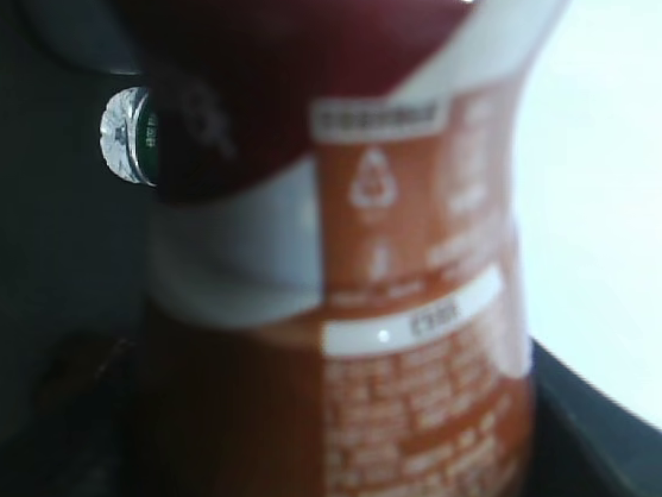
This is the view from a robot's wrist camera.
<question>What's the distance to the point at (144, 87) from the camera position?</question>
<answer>0.340 m</answer>
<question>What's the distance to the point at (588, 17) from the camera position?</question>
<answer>0.461 m</answer>
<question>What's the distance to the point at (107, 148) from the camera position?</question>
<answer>0.325 m</answer>
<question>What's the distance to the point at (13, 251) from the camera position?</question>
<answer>0.270 m</answer>
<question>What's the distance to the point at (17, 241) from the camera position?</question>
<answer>0.271 m</answer>
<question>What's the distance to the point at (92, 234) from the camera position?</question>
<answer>0.324 m</answer>
